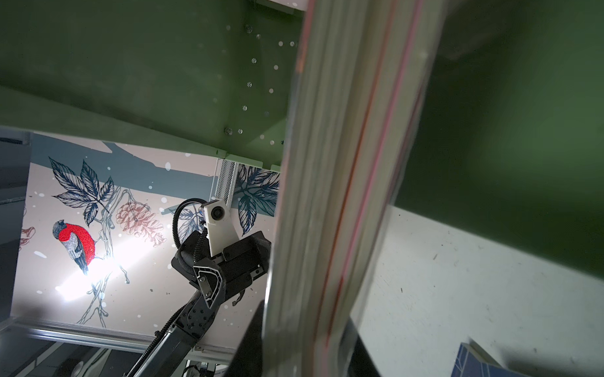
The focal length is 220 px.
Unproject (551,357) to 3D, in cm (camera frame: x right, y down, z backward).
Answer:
(15.9, 10.1, -14.4)

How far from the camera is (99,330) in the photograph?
2.448 ft

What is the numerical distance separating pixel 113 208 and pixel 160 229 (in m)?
0.156

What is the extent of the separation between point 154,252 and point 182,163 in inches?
11.56

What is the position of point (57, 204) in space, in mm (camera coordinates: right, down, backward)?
(-768, 46, -688)

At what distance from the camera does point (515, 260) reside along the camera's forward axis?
17.4 centimetres

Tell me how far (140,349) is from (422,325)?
0.903 meters

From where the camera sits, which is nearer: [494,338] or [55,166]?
[494,338]

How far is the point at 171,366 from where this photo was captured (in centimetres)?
41.0

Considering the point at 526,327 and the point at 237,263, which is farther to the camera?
the point at 237,263

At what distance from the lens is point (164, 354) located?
16.03 inches

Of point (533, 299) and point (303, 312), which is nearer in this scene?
point (303, 312)

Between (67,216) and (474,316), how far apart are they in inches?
40.35

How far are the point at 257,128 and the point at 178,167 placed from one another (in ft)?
1.729

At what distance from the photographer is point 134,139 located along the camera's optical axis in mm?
106

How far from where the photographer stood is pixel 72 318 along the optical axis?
734mm

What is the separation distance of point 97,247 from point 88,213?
0.108 metres

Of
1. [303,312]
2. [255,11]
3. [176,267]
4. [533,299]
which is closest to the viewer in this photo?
[303,312]

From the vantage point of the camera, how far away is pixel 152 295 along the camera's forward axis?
0.749 m

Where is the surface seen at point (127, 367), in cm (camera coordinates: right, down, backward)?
(-63.1, 60.7, -80.4)

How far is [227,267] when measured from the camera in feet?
1.161

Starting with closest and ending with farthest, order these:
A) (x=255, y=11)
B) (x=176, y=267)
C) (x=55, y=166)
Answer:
(x=255, y=11) < (x=176, y=267) < (x=55, y=166)

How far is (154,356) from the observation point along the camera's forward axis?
40.6cm
